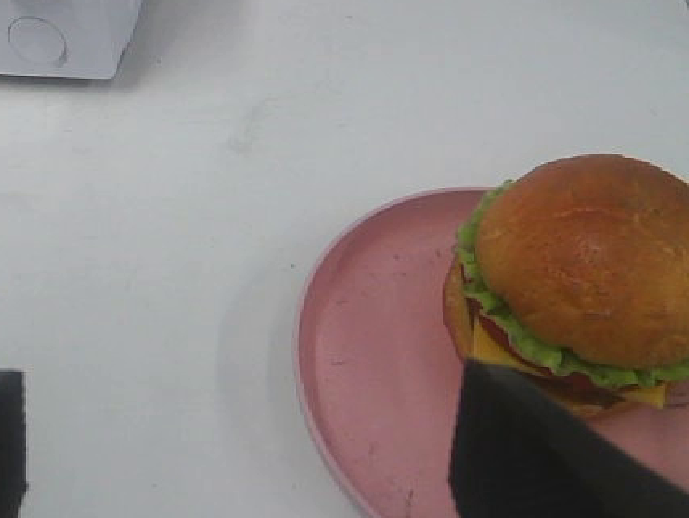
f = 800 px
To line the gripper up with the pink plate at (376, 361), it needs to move 73 millimeters to the right.
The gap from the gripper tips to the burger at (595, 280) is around 241 millimeters.
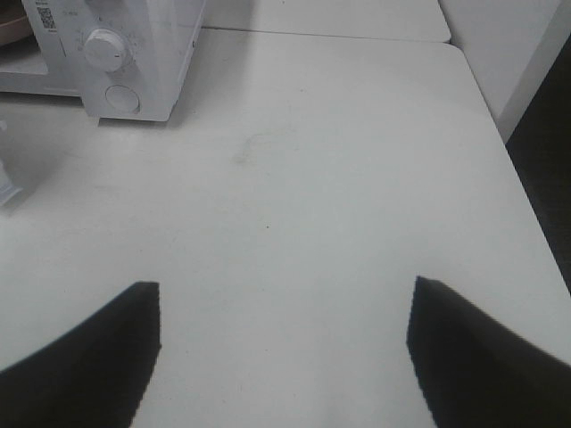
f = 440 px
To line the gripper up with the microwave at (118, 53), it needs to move 154 millimeters to the left.
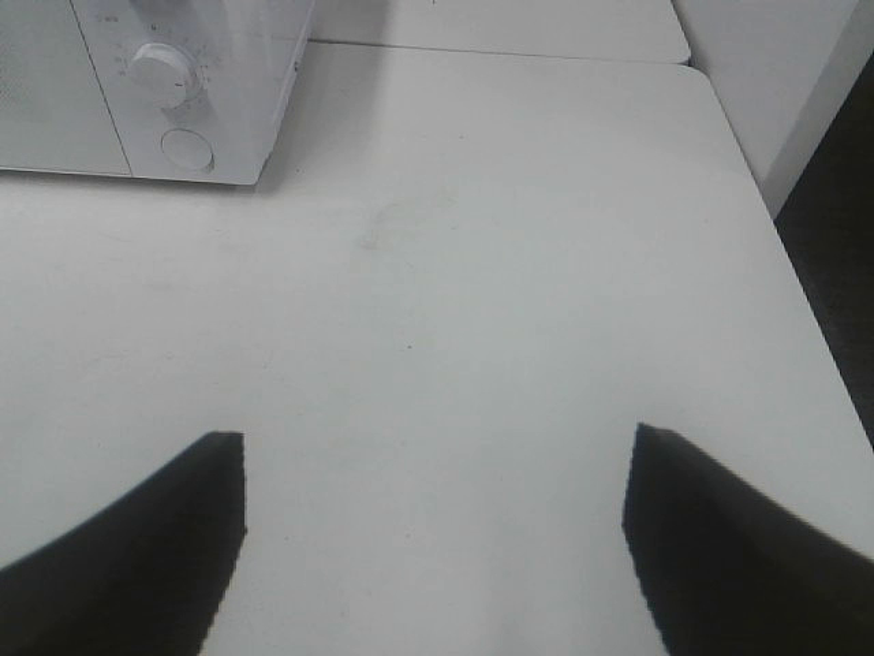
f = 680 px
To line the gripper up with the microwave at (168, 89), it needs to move 162 millimeters to the left.
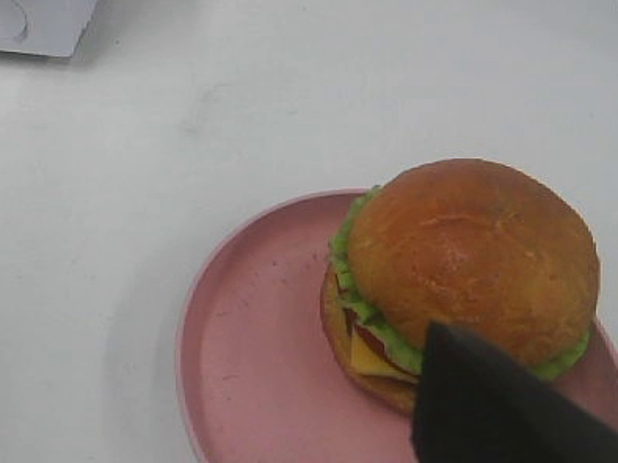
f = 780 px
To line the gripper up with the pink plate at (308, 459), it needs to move 55 millimeters to the right.
